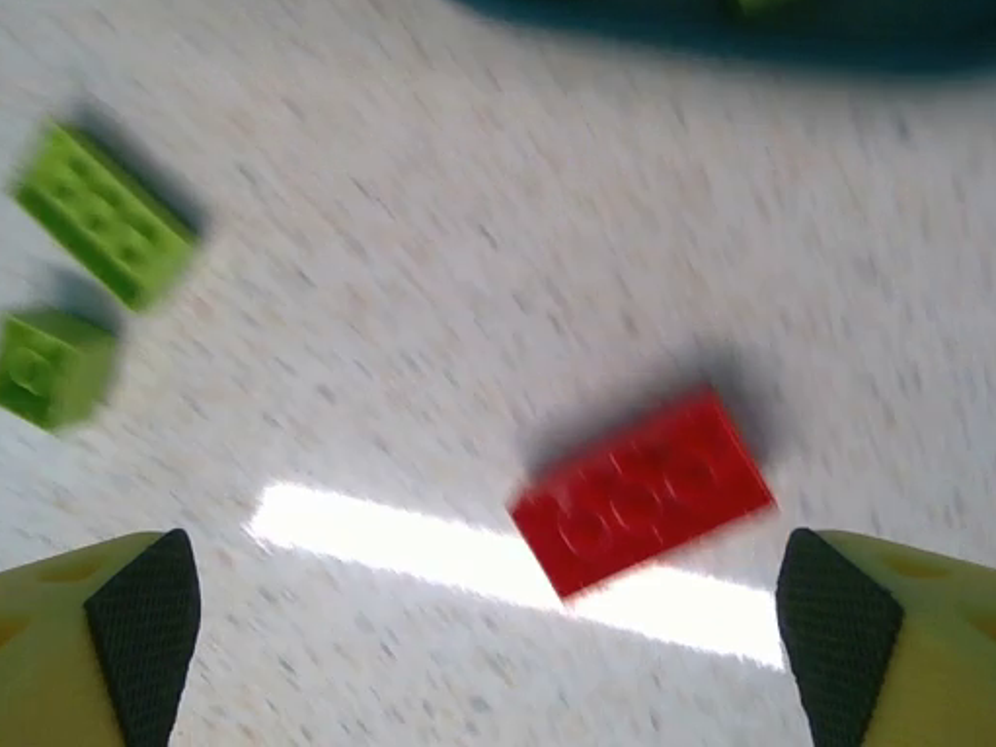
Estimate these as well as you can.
[request] would 7 cm of forward travel leave the gripper short of the loose red lego
(yes/no)
[reply] Yes.
[request] Where's the loose red lego relative to the claw, left or right?
[reply] From what I can see, right.
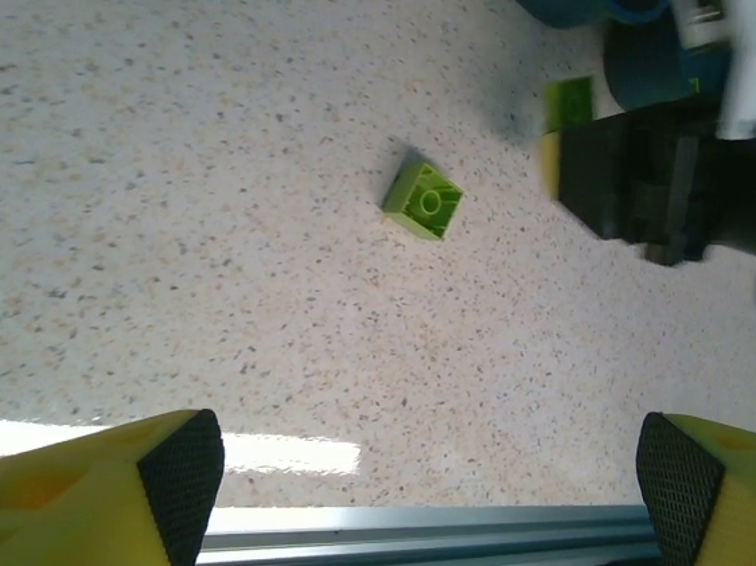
[request] would 30 cm of forward travel leave the gripper short of the small green lego seen at (424, 198)
(yes/no)
[reply] No.
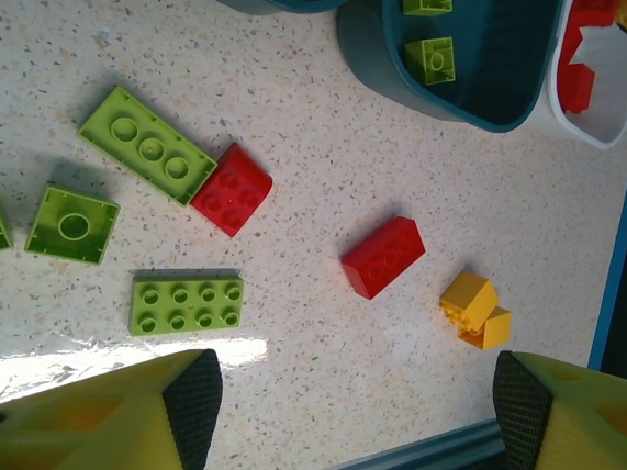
[request] would 48 cm of forward travel leave the gripper short of the metal rail seen at (417, 459)
(yes/no)
[reply] No.
